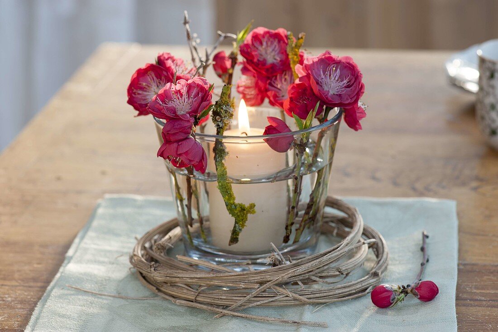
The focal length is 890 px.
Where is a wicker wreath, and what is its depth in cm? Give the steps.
Position in the image: (269, 280)
Edge pixels: (140, 278), (387, 262)
Size in pixels = √((387 - 140)² + (278 - 262)²) = 248 px
True size ≈ 17.1 cm
Depth = focal length × true size / size in pixels = 890 × 17.1 / 248 = 61.4 cm
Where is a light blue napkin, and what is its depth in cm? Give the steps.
Position in the image: (163, 315)
Edge pixels: (50, 285), (456, 267)
Size in pixels = √((456 - 50)² + (285 - 267)²) = 406 px
True size ≈ 29.4 cm
Depth = focal length × true size / size in pixels = 890 × 29.4 / 406 = 64.4 cm
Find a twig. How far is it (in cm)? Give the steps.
Position in the image: (112, 294)
Edge pixels: (65, 285), (163, 300)
Size in pixels = √((163 - 65)² + (300 - 285)²) = 99 px
True size ≈ 6.9 cm
Depth = focal length × true size / size in pixels = 890 × 6.9 / 99 = 62.0 cm
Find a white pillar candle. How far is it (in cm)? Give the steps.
Position in the image: (250, 192)
Edge pixels: (242, 100), (248, 252)
Size in pixels = √((248 - 242)² + (252 - 100)²) = 152 px
True size ≈ 10.6 cm
Depth = focal length × true size / size in pixels = 890 × 10.6 / 152 = 62.1 cm
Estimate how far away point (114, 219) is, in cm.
73.6
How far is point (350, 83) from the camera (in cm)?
58.2
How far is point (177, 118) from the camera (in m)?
0.562
